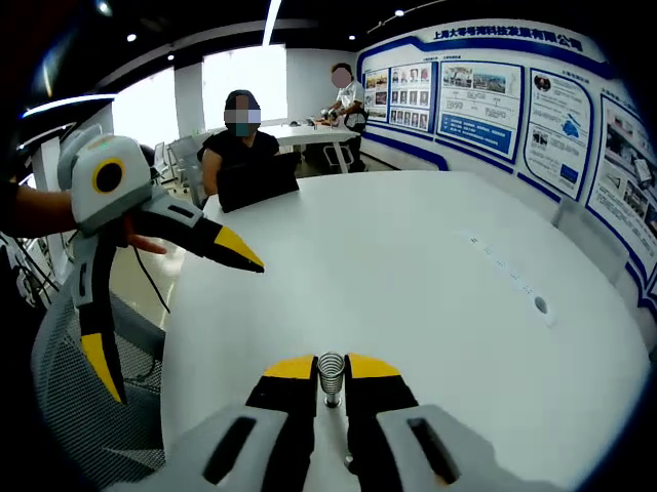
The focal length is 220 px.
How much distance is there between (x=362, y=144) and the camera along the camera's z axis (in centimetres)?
411.7

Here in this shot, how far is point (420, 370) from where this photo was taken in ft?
0.664

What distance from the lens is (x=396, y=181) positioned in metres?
0.678

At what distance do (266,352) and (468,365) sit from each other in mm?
242

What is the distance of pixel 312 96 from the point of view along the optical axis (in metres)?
3.583

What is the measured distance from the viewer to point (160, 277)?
1402mm

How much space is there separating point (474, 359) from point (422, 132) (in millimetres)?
3110

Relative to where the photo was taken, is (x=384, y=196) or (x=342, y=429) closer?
(x=342, y=429)

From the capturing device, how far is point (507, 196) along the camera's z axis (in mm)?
698

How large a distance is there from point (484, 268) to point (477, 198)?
43.1 cm

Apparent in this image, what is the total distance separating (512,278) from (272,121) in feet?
15.114

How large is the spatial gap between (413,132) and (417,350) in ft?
10.730

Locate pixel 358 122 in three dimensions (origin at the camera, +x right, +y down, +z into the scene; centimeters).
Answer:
(31.0, -153.7, 218.6)

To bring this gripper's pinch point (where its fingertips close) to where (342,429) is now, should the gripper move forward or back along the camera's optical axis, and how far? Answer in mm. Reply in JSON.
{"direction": "forward", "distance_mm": 29}

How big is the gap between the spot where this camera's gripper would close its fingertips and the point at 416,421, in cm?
8.3

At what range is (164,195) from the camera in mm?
148

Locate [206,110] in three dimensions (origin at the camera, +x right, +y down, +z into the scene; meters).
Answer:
(-2.482, -2.851, 3.050)

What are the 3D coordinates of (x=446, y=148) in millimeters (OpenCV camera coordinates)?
(1413, -1316, 2192)

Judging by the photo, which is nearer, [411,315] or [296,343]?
[296,343]

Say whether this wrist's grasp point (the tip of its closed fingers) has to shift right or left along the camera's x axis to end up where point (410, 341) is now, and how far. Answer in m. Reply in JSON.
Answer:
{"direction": "right", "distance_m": 0.090}

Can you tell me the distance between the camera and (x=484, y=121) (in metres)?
1.517

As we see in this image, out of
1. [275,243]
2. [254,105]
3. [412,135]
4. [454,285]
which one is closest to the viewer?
[454,285]

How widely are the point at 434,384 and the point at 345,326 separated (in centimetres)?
13.0

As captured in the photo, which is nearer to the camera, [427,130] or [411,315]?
[411,315]

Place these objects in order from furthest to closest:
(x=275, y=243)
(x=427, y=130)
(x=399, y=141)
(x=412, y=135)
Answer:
(x=399, y=141), (x=412, y=135), (x=427, y=130), (x=275, y=243)

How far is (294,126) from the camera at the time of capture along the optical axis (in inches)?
112.67

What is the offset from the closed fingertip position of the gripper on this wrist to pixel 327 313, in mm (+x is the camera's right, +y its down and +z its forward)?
(-9, 14, 146)
